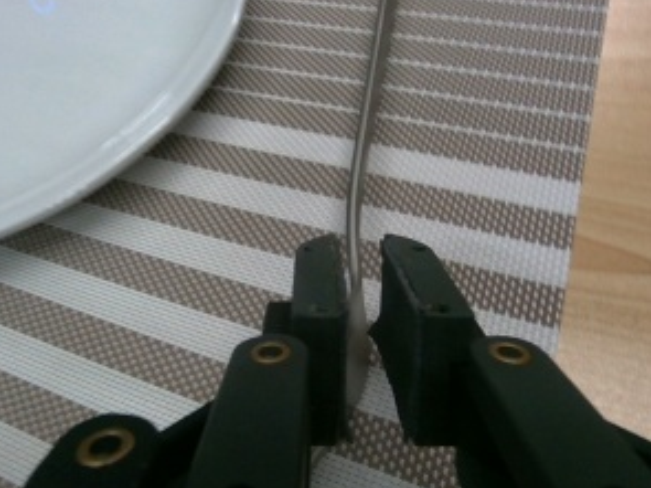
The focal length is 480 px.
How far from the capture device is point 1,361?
0.135m

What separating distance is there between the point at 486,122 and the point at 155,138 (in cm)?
10.3

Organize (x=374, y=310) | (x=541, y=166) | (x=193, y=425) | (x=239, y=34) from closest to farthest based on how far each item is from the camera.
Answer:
(x=193, y=425)
(x=374, y=310)
(x=541, y=166)
(x=239, y=34)

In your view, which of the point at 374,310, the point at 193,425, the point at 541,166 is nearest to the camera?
the point at 193,425

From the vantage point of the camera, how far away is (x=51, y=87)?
0.596ft

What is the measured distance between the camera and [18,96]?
18.2 centimetres

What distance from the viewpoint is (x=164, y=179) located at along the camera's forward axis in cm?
15.8

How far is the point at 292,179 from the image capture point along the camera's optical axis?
15.1cm

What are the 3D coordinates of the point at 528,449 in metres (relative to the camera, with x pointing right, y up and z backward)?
(0.022, -0.023, -0.053)

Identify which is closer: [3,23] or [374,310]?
[374,310]

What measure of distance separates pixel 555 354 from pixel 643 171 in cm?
6.2

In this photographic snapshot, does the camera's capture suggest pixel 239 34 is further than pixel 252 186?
Yes

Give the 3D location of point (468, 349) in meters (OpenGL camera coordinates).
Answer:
(0.021, -0.016, -0.072)

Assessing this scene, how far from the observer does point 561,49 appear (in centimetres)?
16.2

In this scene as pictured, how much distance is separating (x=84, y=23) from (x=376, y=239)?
0.158 metres

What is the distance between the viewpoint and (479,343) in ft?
0.237

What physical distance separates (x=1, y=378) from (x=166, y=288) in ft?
0.171

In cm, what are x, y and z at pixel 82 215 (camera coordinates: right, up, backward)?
(-8.0, 0.9, -15.6)

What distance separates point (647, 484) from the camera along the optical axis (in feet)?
0.156

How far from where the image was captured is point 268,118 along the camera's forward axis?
165 mm

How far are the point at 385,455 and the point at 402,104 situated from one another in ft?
0.353

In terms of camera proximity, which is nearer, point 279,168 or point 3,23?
point 279,168

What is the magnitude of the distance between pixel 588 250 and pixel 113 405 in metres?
0.132
